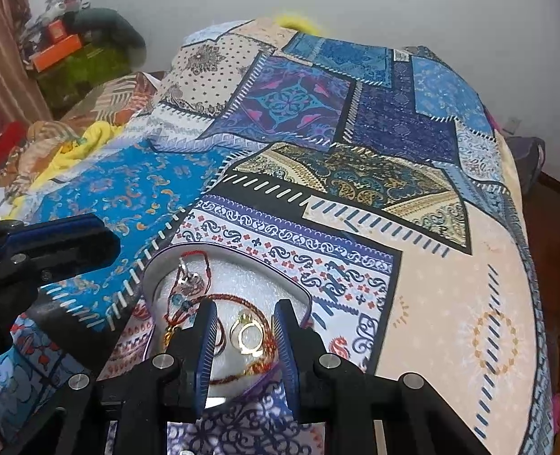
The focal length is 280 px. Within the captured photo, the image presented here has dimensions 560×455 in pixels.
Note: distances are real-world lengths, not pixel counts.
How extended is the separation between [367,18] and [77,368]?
143.8cm

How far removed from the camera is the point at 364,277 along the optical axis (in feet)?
0.630

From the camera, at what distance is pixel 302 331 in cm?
9.5

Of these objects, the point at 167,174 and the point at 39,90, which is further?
the point at 39,90

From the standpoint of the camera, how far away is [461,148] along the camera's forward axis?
1.323 feet

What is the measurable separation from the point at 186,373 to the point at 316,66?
592 mm

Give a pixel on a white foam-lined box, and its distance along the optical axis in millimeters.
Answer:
[250,276], 164 millimeters

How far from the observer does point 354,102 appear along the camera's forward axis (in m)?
0.459

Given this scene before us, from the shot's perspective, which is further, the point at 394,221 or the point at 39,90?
the point at 39,90

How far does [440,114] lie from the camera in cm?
44.5

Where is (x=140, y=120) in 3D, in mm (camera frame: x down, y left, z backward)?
(-213, 264, -464)

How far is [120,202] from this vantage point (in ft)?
0.798

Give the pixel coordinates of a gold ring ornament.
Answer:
[248,335]

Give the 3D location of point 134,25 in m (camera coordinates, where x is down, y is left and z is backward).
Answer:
(-1.223, 0.800, -1.155)

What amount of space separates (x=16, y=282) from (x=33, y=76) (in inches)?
73.37

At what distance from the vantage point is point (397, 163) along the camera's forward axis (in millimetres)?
332

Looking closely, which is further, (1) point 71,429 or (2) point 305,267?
(2) point 305,267

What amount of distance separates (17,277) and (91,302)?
0.436 feet

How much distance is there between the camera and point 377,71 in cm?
53.4
